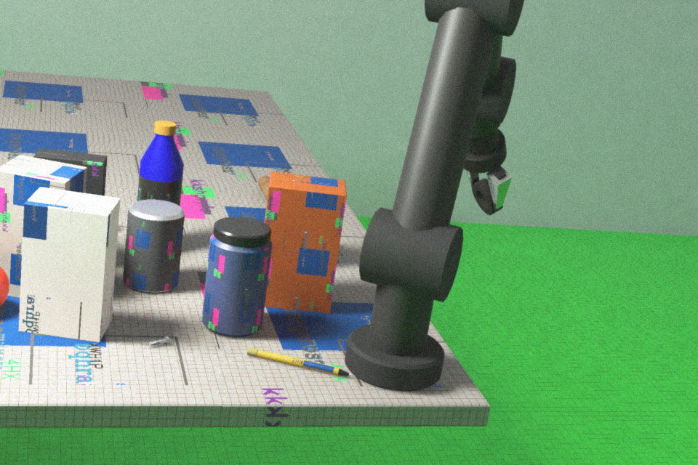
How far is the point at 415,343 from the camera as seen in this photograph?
1.320m

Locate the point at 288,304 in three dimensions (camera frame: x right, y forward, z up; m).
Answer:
(-0.081, 1.486, -0.097)

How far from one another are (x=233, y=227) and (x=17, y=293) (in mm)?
293

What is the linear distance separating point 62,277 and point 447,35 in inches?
20.85

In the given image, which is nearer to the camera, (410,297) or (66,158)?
(410,297)

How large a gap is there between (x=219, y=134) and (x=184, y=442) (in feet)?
2.873

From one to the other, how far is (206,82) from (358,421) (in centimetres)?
307.8

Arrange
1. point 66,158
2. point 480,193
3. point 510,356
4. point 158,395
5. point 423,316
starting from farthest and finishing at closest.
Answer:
point 510,356 > point 480,193 > point 66,158 > point 423,316 > point 158,395

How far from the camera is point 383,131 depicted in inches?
174.30

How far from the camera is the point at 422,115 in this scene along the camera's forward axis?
128.7cm

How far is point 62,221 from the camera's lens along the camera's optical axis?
1272 millimetres

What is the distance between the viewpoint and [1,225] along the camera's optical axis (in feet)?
4.516

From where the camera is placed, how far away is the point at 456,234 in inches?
50.41

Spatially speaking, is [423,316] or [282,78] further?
[282,78]

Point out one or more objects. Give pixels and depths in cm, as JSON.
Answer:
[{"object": "can", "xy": [153, 246], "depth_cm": 144.7}]

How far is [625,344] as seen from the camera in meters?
3.684

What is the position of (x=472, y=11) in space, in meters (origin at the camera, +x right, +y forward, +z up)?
(0.142, 1.268, 0.253)

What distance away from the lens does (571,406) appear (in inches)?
126.33
